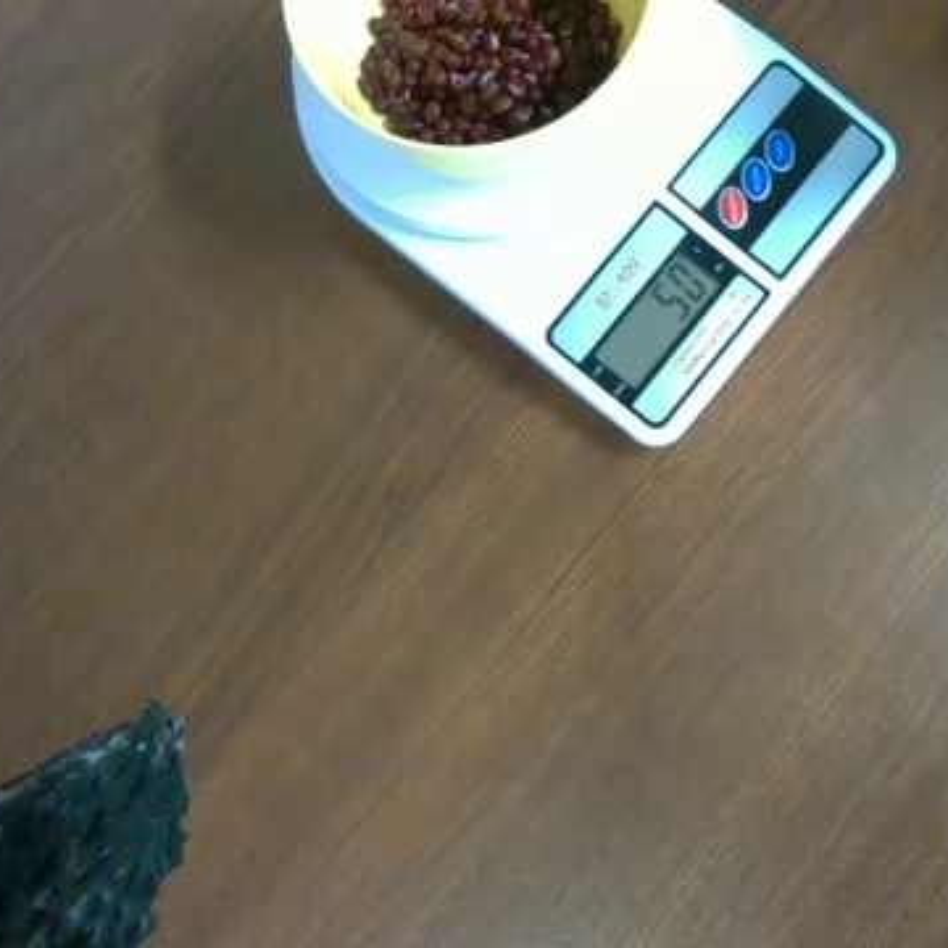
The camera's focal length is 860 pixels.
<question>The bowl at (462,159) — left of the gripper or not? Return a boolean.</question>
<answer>true</answer>
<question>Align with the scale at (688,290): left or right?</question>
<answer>right</answer>
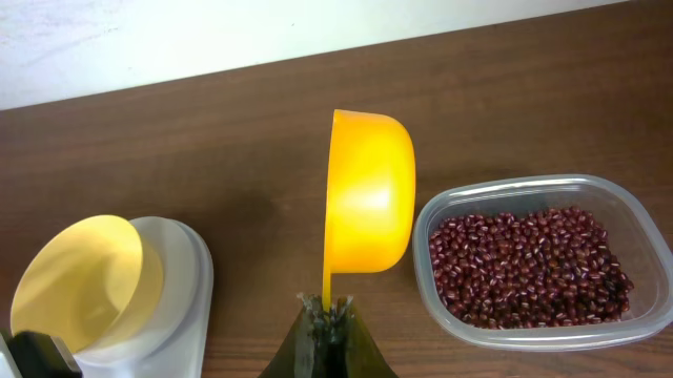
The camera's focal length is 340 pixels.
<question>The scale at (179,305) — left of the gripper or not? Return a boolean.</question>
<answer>true</answer>
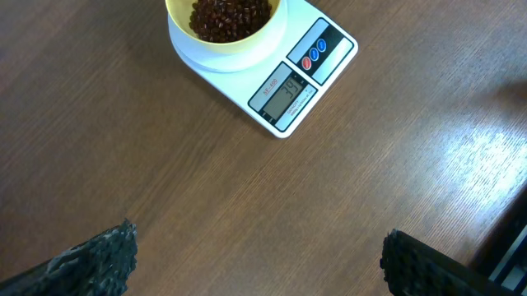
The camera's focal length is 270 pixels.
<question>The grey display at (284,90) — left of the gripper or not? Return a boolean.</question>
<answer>false</answer>
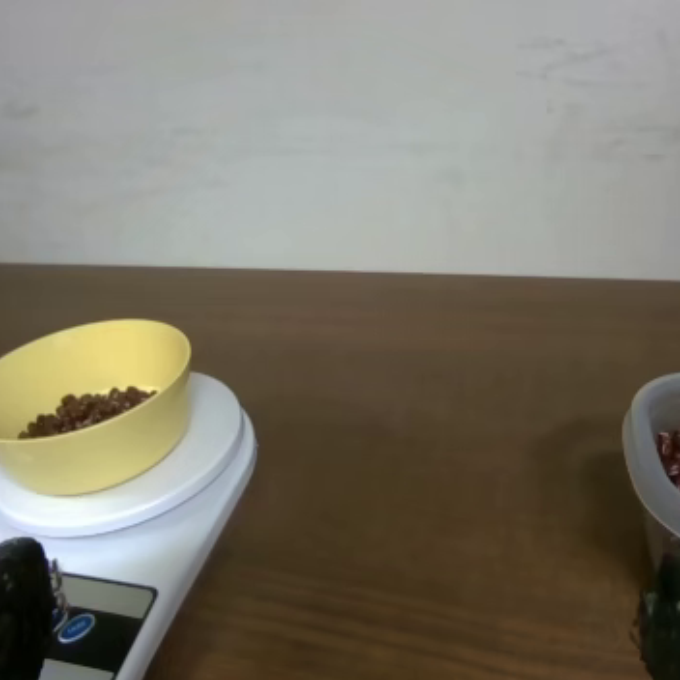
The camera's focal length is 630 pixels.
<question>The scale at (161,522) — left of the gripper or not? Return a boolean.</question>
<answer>true</answer>
